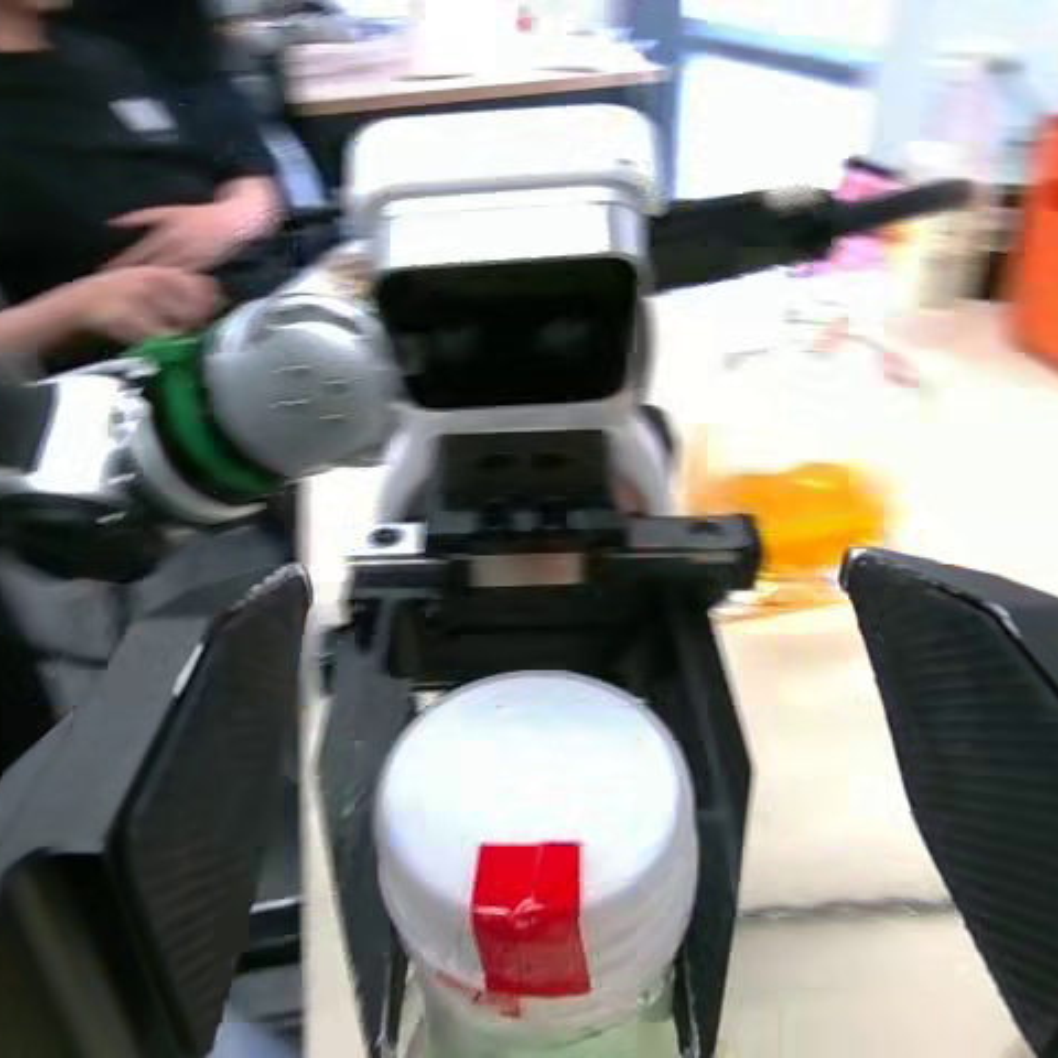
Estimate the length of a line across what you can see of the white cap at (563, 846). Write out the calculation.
Real span: about 3.3 cm
Endpoints: (380, 860), (694, 837)
Apparent span = sqrt((694 - 380)^2 + (860 - 837)^2) = 315 px
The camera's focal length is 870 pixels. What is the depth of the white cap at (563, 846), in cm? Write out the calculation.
Depth = focal length * real span / apparent span = 870 * 3.3 / 315 = 9.1 cm
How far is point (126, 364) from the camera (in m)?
0.304
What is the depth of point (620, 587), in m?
0.156
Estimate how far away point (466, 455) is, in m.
0.161
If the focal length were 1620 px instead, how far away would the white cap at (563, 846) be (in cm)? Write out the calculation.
Depth = focal length * real span / apparent span = 1620 * 3.3 / 315 = 17.0 cm
